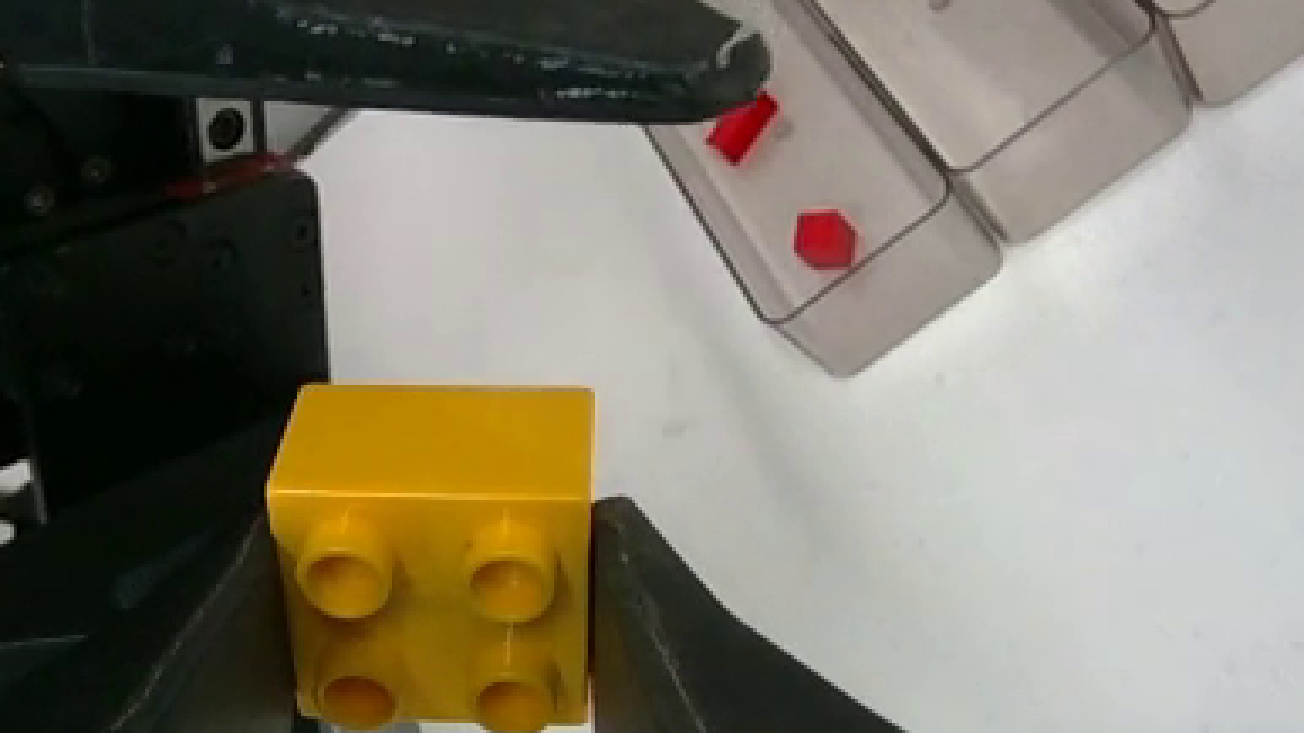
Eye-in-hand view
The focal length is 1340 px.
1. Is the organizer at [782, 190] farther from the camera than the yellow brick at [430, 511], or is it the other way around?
It would be the organizer.
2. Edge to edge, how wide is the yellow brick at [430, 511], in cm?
About 3.0 centimetres.
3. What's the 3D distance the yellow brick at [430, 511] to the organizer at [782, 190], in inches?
Estimated: 17.5 inches.
